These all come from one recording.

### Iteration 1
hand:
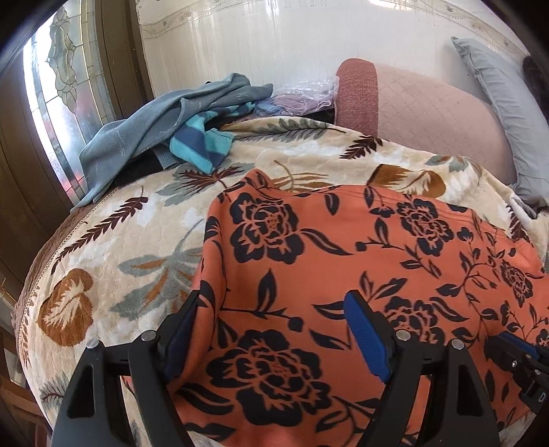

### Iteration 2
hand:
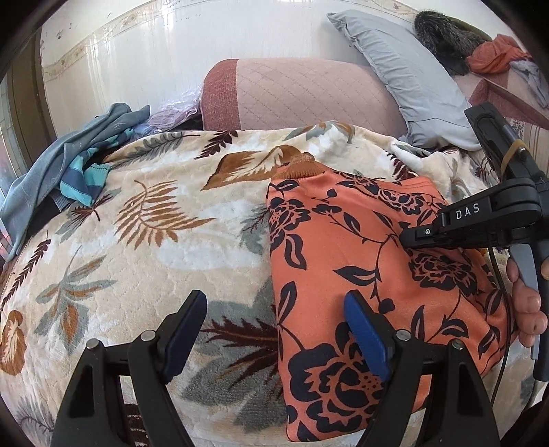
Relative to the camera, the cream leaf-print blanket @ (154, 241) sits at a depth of 9 inches.
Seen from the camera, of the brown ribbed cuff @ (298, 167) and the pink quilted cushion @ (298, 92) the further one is the pink quilted cushion.
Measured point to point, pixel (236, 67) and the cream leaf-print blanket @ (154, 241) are 19 inches apart.
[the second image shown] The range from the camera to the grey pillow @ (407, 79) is 13 inches.
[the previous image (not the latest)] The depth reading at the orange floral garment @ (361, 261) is 7 inches.
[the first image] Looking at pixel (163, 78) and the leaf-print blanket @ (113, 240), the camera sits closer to the leaf-print blanket @ (113, 240).
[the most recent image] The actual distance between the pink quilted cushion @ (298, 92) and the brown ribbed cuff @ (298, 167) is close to 13 inches.
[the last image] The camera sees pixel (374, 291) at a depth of 5 inches.
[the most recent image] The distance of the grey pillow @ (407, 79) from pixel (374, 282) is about 21 inches.
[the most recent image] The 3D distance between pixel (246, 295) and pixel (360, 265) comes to 4 inches.
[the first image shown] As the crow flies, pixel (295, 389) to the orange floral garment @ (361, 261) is 5 inches.
